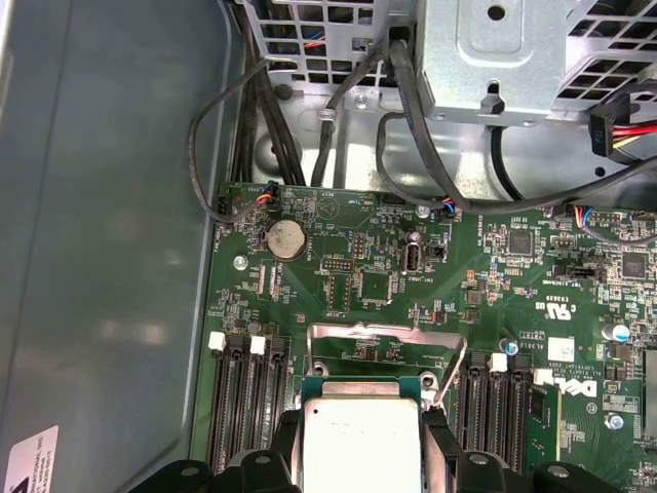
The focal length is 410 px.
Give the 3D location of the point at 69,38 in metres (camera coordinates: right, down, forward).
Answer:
(-0.068, -0.056, 0.105)

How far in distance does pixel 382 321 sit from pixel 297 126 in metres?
0.12

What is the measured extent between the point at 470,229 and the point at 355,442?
0.12 meters

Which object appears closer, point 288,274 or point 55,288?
point 55,288

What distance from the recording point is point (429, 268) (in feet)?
0.70

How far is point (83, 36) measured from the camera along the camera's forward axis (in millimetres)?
111

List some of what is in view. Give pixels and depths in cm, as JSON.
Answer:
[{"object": "raised cpu cover", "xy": [387, 331], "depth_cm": 20.9}, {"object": "case wall", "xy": [104, 227], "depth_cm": 12.7}]

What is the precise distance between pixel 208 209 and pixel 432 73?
0.381ft

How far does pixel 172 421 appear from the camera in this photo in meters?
0.19

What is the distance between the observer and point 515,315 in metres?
0.21

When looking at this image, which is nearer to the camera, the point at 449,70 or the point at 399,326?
the point at 449,70

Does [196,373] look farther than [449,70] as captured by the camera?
Yes

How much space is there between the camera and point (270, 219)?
22.0 centimetres

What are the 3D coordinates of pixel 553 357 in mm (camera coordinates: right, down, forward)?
(115, 53, 205)

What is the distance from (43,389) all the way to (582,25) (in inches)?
9.10

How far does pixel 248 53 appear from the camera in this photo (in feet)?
0.76

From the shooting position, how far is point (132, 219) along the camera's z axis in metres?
0.14

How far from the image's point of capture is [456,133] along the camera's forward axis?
0.766 feet
